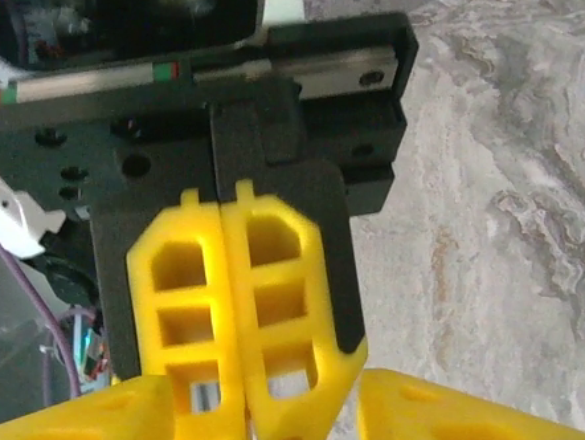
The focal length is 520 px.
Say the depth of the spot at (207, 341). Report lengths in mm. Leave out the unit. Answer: 108
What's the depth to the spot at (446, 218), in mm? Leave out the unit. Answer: 454
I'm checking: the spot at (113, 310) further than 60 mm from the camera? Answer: yes
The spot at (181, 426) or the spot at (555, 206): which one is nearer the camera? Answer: spot at (181, 426)
